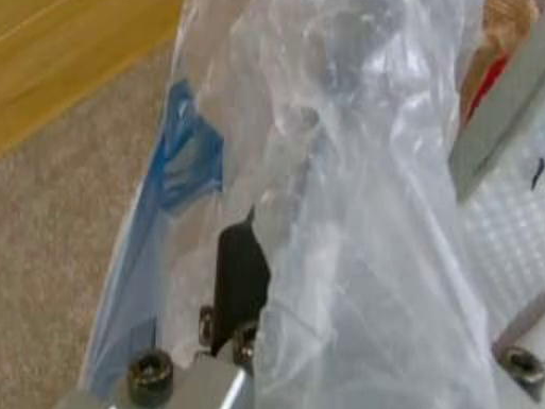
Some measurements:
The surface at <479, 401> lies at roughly 8.0 cm from the camera.
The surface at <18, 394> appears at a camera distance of 38.4 cm.
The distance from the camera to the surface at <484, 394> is 8.0 cm.
